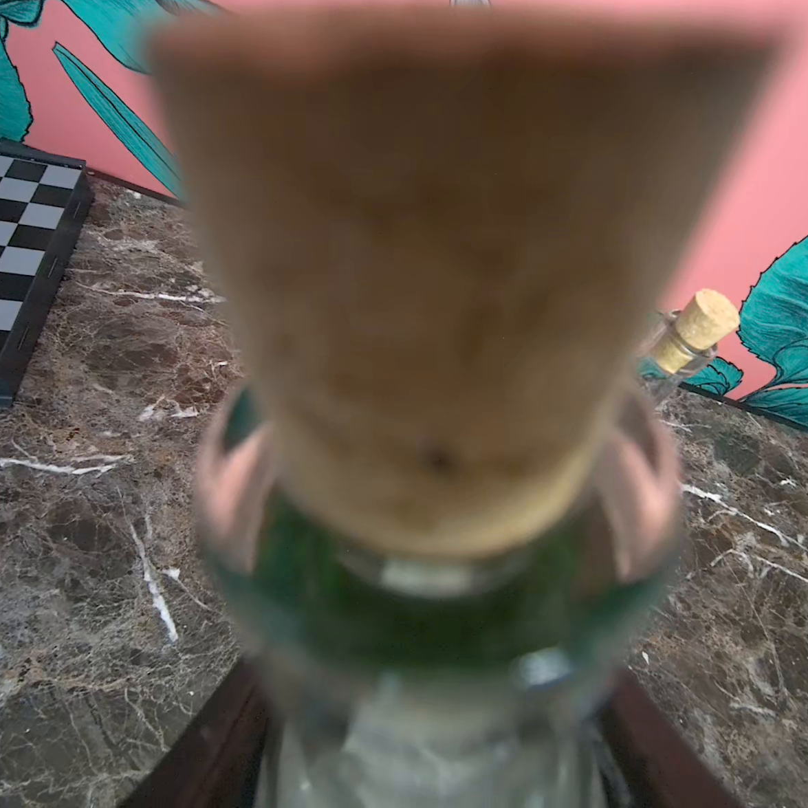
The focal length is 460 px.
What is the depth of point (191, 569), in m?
0.34
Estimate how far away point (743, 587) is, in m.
0.47
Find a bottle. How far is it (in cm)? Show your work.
Pixel: (683, 342)
Edges: (660, 314), (704, 367)
Apparent span = √((704 − 660)² + (367 − 314)²) = 69 px
True span ≈ 3.3 cm
Depth = focal length × true span / apparent span = 460 × 3.3 / 69 = 22.0 cm
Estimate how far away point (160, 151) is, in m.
0.51
